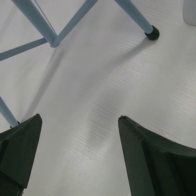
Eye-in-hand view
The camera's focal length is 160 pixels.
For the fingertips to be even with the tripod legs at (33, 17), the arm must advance 14 cm.
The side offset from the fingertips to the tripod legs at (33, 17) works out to 7 cm to the left.
